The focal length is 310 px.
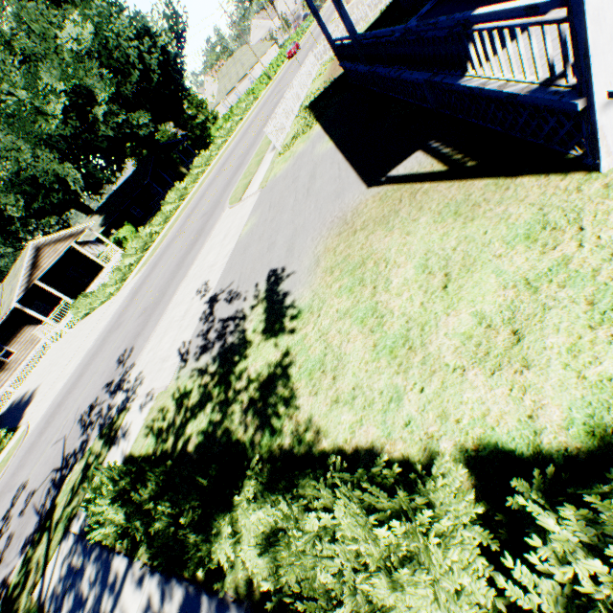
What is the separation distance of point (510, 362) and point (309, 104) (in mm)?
20291

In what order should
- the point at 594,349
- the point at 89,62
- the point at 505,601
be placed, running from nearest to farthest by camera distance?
the point at 505,601, the point at 594,349, the point at 89,62

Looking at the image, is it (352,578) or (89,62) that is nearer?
(352,578)

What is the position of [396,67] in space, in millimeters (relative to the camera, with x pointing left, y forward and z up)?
(-2529, 8656, 6749)

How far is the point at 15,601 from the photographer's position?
6.74 m

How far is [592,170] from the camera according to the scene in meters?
4.07

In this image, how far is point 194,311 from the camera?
413 inches

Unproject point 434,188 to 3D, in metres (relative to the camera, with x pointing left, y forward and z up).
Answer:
(-2.53, 6.06, 2.34)

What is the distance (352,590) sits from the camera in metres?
2.53

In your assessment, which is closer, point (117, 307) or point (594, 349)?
point (594, 349)

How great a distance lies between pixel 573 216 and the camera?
3883 millimetres

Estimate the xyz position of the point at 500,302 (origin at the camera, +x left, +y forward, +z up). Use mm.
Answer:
(-2426, 3834, 54)

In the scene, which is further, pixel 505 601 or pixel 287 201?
pixel 287 201

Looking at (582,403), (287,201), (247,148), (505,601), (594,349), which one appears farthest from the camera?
(247,148)

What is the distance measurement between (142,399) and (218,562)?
590 centimetres

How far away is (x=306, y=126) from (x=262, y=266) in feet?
36.3

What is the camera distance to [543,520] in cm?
202

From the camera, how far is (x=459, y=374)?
3.64 m

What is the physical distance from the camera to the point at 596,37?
3.08 metres

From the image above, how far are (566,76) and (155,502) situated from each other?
7.94 m

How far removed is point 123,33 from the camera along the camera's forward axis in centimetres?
2530

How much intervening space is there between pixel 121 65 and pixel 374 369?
36.8 metres

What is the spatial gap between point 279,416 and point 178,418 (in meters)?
3.32
